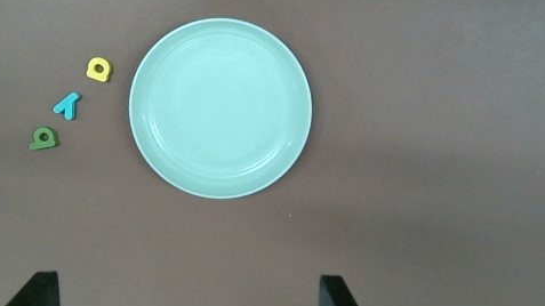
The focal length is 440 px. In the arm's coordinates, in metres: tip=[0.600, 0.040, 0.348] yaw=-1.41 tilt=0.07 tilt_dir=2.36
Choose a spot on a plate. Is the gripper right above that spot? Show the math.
Plate: at (221, 107)
Where the gripper would land: (227, 128)
Gap right in the image ≈ -0.007 m
Gap up in the image ≈ 0.023 m
Image right, in the arm's axes = (cos(yaw), sin(yaw)) = (cos(-1.41), sin(-1.41)) = (0.160, -0.987)
Image up, in the arm's axes = (-sin(yaw), cos(yaw)) = (0.987, 0.160)
Move = gap right × image right + gap up × image up = -0.007 × (0.160, -0.987) + 0.023 × (0.987, 0.160) = (0.022, 0.011) m
New position = tip + move = (0.600, 0.040) + (0.022, 0.011) = (0.622, 0.051) m
Distance to move = √(0.022² + 0.011²) = 0.025 m
Lined up (within 0.02 m)? 0.025 ≥ 0.02, so no
